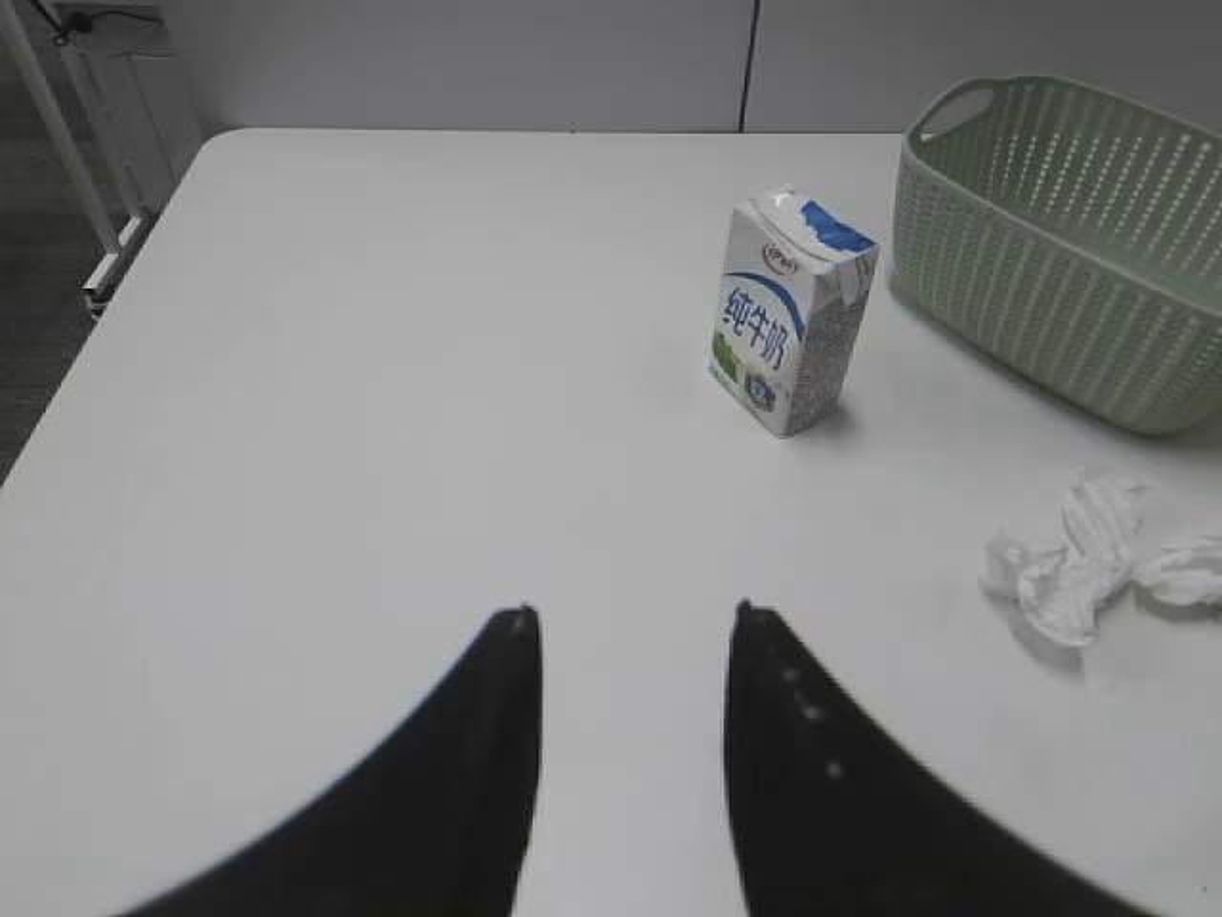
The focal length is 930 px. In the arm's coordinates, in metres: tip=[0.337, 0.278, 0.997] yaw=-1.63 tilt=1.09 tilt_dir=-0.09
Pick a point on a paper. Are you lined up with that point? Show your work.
Paper: at (1186, 577)
Spot straight below the gripper: below the picture
Offset right in the picture: about 0.266 m
Offset up in the picture: about 0.182 m
Picture right, in the arm's axes = (cos(yaw), sin(yaw)) = (cos(-1.63), sin(-1.63)) = (-0.059, -0.998)
Picture up, in the arm's axes = (-sin(yaw), cos(yaw)) = (0.998, -0.059)
Move = offset right * picture right + offset up * picture up = 0.266 * (-0.059, -0.998) + 0.182 * (0.998, -0.059) = (0.166, -0.276) m
New position = tip + move = (0.337, 0.278) + (0.166, -0.276) = (0.503, 0.002) m
Length of the move = sqrt(0.166^2 + (-0.276)^2) = 0.322 m
Lined up (within 0.02 m)? 0.322 >= 0.02, so no
